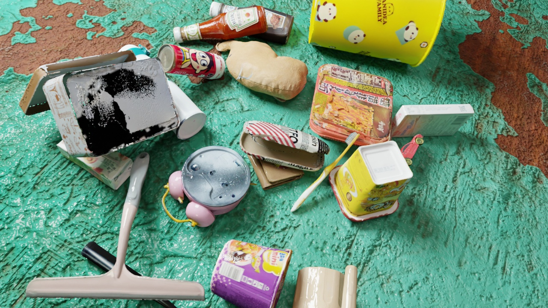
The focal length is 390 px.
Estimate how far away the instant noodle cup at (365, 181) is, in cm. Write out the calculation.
Opposite edges: (336, 198), (409, 167)
Real size parallel to the image plane: about 14.1 cm
Size in pixels = sqrt((409 - 336)^2 + (198 - 167)^2) = 79 px
Depth = focal length * real size / size in pixels = 390 * 14.1 / 79 = 69.6 cm
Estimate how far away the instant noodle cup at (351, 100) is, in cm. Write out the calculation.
Opposite edges: (311, 105), (392, 104)
Real size parallel to the image plane: about 16.5 cm
Size in pixels = sqrt((392 - 311)^2 + (105 - 104)^2) = 81 px
Depth = focal length * real size / size in pixels = 390 * 16.5 / 81 = 79.4 cm
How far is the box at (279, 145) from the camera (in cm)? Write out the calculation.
Opposite edges: (242, 129), (328, 152)
Real size parallel to the image plane: about 16.4 cm
Size in pixels = sqrt((328 - 242)^2 + (152 - 129)^2) = 89 px
Depth = focal length * real size / size in pixels = 390 * 16.4 / 89 = 71.9 cm
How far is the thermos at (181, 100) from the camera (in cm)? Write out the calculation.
Opposite edges: (129, 44), (193, 136)
Real size parallel to the image plane: about 21.8 cm
Size in pixels = sqrt((193 - 129)^2 + (136 - 44)^2) = 112 px
Depth = focal length * real size / size in pixels = 390 * 21.8 / 112 = 75.9 cm
